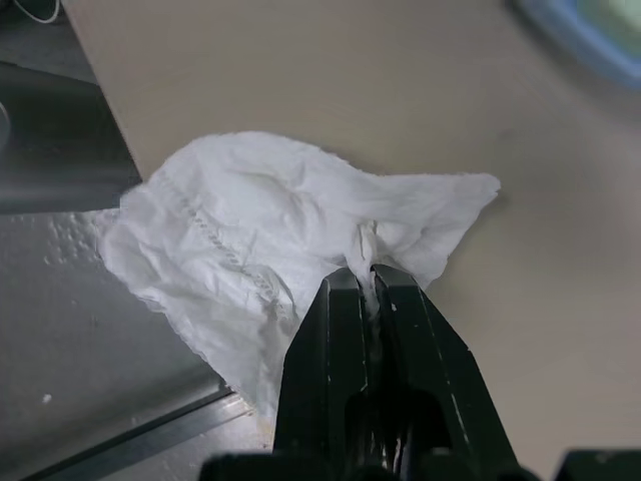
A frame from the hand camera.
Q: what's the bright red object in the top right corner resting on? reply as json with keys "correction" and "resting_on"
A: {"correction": "the object in the top right corner is blue, not red", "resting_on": "beige surface"}
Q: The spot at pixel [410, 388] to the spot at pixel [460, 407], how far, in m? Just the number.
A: 0.008
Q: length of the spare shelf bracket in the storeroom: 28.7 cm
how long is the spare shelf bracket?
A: 28.7 cm
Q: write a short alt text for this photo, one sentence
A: a dark two-fingered gripper pinches a crumpled white tissue or cloth over a beige surface.
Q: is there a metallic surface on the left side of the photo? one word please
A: yes
